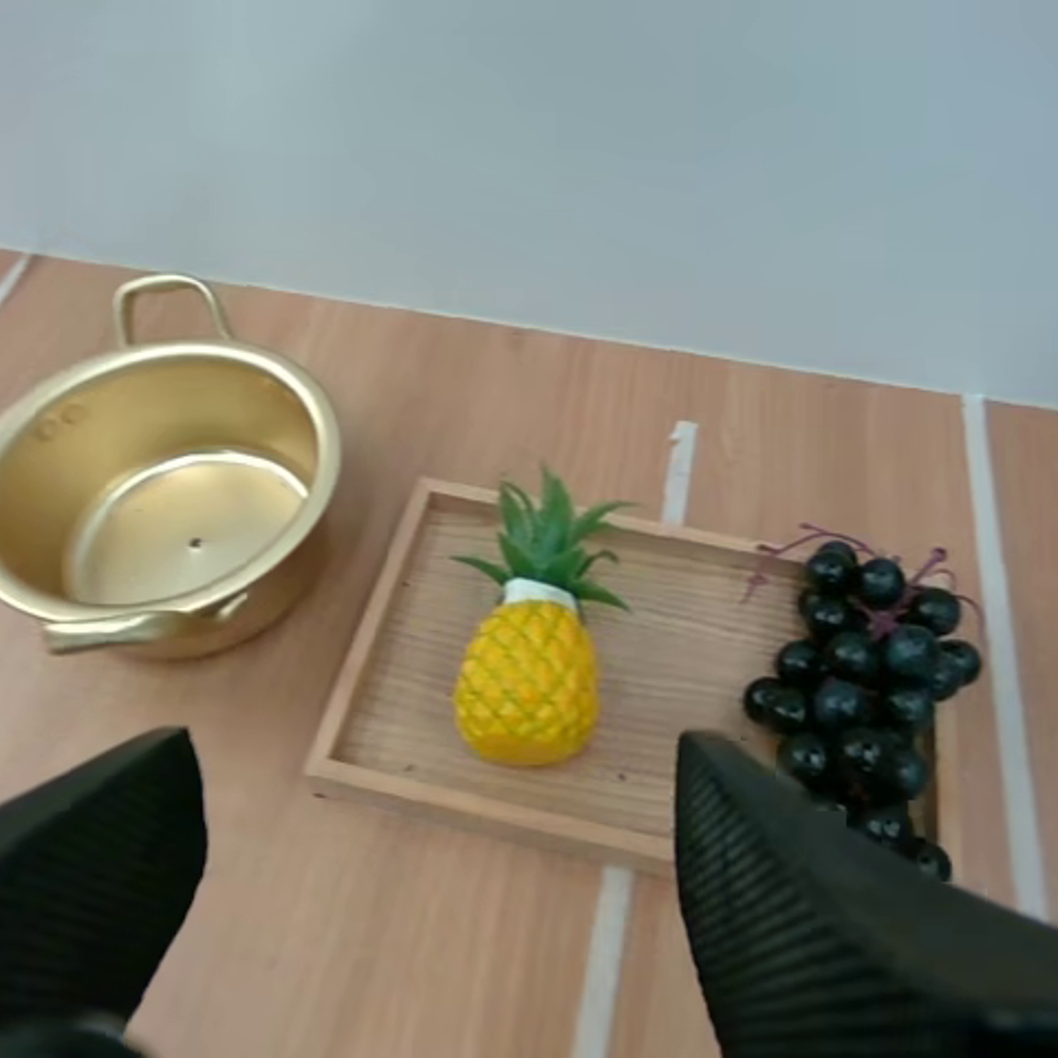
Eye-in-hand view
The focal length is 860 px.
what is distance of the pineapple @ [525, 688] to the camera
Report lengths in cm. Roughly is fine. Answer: 33 cm
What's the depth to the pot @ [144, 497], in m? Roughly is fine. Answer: 0.44 m
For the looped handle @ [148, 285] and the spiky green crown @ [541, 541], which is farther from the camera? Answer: the looped handle
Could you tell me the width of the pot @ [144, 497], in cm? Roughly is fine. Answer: 16 cm
